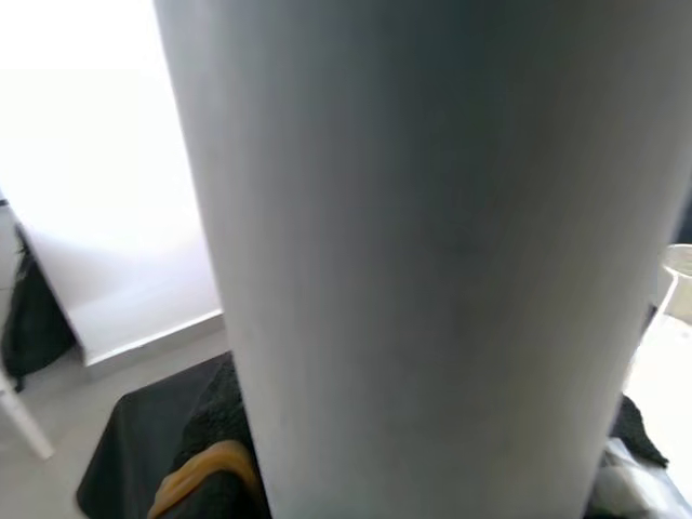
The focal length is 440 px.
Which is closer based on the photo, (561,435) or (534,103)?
(534,103)

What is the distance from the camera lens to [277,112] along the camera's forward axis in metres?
0.05

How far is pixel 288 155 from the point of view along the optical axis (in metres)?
0.05

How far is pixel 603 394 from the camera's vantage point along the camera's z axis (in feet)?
0.20

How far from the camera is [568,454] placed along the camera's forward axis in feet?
0.21

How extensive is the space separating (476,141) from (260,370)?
4.3cm

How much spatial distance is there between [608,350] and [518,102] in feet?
0.12

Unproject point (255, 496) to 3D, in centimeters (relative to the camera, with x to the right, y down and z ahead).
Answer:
(-1.4, 3.8, 6.6)

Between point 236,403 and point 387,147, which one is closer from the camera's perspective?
point 387,147

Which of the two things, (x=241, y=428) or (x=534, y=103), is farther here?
(x=241, y=428)

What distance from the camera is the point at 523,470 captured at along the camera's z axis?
6.5 cm

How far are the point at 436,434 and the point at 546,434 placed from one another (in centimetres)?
1.6

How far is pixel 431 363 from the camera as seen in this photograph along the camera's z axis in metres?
0.06

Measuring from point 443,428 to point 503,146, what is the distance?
39 millimetres

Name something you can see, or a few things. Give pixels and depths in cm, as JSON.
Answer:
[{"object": "leg", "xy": [434, 261], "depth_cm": 4.8}]

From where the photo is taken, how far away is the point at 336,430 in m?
0.06

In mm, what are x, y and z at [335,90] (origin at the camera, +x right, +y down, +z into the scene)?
(-1, -16, 44)

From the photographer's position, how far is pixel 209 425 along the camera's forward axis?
0.07m
